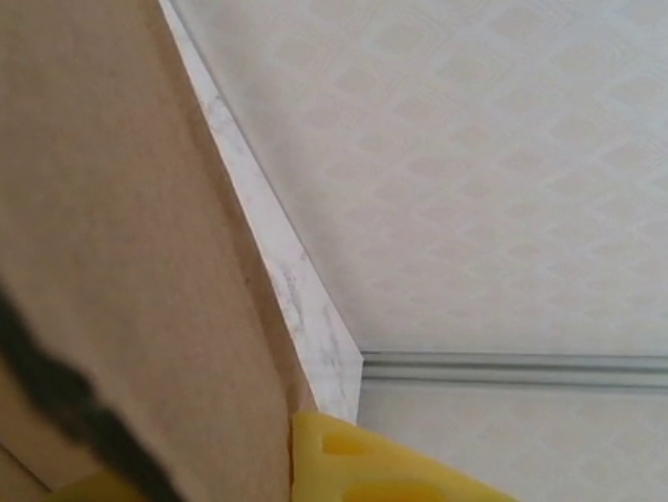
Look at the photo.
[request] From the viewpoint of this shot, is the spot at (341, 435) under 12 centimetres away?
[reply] yes
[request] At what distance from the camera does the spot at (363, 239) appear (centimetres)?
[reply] about 60.7 centimetres
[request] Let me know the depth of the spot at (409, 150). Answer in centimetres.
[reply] about 48.8 centimetres
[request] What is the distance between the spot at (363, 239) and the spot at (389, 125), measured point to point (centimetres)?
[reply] about 16.4 centimetres
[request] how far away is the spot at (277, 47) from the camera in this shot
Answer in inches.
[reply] about 16.5 inches
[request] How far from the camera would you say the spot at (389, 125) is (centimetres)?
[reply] about 46.7 centimetres
